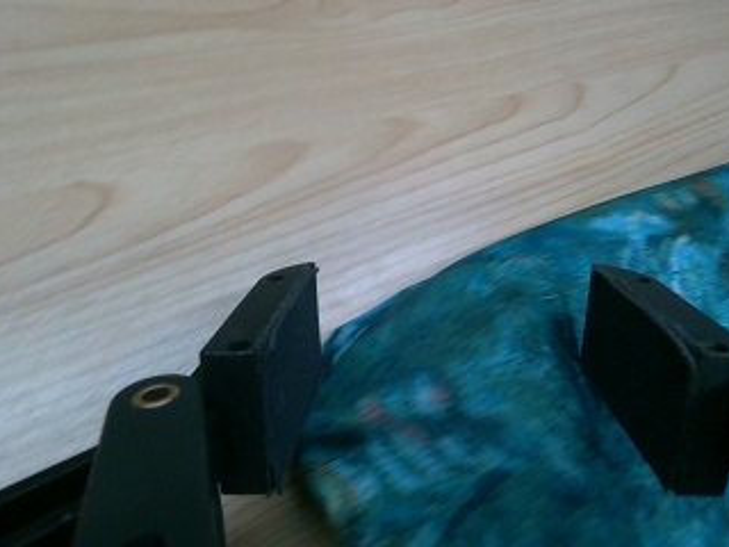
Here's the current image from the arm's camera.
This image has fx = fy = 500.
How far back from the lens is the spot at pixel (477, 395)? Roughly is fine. Roughly 10 cm.
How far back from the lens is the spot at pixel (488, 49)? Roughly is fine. Roughly 18 cm.
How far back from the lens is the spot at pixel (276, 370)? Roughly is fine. Roughly 7 cm.
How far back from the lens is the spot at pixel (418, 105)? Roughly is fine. Roughly 16 cm.
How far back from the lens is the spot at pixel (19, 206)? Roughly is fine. Roughly 11 cm.
